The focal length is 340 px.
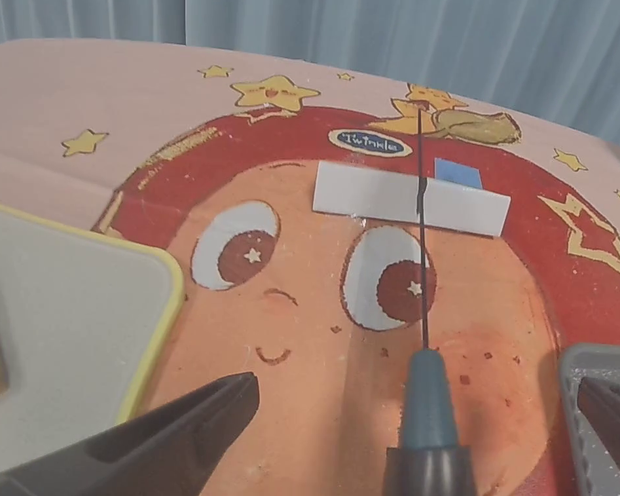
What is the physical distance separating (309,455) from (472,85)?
2.934ft

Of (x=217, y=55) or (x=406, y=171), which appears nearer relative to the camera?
(x=406, y=171)

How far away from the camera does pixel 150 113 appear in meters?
0.271

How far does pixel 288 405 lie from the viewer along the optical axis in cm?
12.8

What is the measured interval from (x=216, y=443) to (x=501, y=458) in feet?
0.337

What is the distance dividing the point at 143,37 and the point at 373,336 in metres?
1.068

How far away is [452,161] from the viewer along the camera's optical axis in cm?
24.8

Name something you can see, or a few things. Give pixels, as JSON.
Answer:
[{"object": "knife", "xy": [430, 483]}]

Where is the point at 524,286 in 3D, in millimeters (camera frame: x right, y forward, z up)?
(117, 165, -24)

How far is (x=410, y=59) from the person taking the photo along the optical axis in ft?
2.440

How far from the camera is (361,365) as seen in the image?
0.139 m

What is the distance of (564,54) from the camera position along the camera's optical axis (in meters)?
0.594

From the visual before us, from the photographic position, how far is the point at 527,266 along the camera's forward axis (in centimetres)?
17.4

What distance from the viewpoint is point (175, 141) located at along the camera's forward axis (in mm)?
244

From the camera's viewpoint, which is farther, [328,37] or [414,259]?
[328,37]

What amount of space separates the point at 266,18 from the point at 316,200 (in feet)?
2.514

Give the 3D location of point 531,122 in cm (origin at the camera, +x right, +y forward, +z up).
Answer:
(25.5, 32.4, 14.9)
